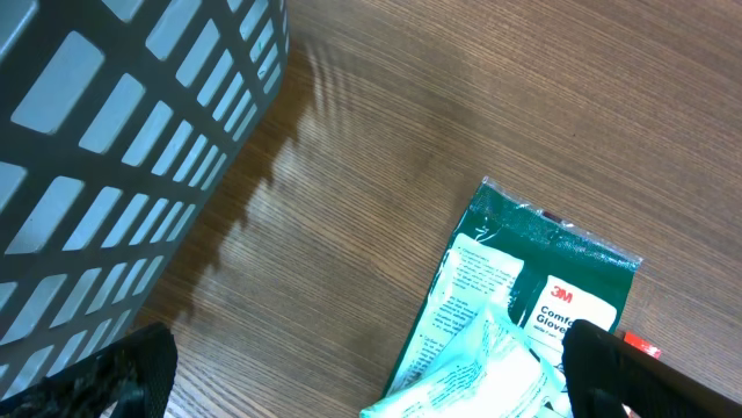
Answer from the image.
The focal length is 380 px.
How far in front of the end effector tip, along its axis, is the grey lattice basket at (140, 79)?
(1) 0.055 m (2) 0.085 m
1

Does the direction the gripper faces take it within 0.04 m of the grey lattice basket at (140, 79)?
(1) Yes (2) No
2

